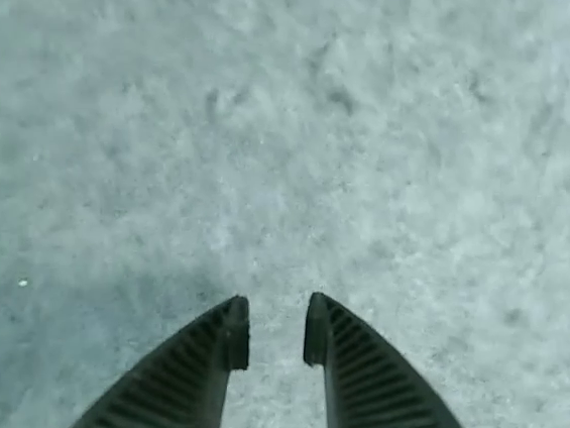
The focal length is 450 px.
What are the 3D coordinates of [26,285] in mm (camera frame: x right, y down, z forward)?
(-83, 23, 147)

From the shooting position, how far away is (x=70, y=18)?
14.1 cm

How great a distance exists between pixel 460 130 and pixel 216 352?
0.379 ft

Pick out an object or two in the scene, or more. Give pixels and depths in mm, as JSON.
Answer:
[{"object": "grey table covering", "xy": [356, 134], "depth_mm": 158}]

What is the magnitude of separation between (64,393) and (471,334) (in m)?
0.147

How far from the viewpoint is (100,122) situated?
14.5 cm

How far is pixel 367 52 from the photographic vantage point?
156 mm

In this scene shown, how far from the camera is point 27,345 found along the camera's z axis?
149mm

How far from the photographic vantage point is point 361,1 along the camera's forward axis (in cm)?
15.3

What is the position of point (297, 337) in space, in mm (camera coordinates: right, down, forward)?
(4, 44, 162)

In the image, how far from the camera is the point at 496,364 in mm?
174

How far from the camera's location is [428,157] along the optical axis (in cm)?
16.2

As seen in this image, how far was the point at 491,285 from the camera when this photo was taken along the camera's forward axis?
0.559 ft

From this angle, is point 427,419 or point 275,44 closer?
point 427,419

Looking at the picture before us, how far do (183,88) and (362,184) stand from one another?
0.068 meters

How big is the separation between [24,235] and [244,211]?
0.070 metres

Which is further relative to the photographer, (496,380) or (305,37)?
(496,380)
